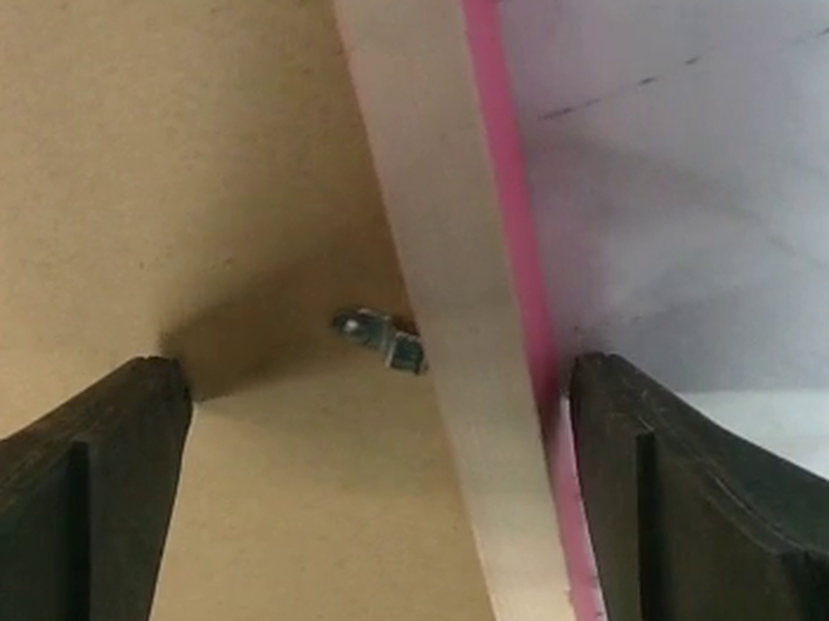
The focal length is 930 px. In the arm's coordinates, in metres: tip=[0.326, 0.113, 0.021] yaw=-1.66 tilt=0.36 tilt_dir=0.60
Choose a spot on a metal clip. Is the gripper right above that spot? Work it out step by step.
Metal clip: pixel (369, 327)
Going straight down, the gripper lands at: (377, 378)
Error right in the picture ≈ 0.000 m
Error up in the picture ≈ 0.014 m
Picture right, in the arm's axes = (cos(yaw), sin(yaw)) = (cos(-1.66), sin(-1.66)) = (-0.089, -0.996)
Picture up, in the arm's axes = (-sin(yaw), cos(yaw)) = (0.996, -0.089)
Move = error right × picture right + error up × picture up = 0.000 × (-0.089, -0.996) + 0.014 × (0.996, -0.089) = (0.014, -0.001) m
Goal = tip + move = (0.326, 0.113) + (0.014, -0.001) = (0.340, 0.112) m
Distance to move = √(0.014² + (-0.001)²) = 0.014 m
Lined up (within 0.02 m)? 0.014 < 0.02, so yes
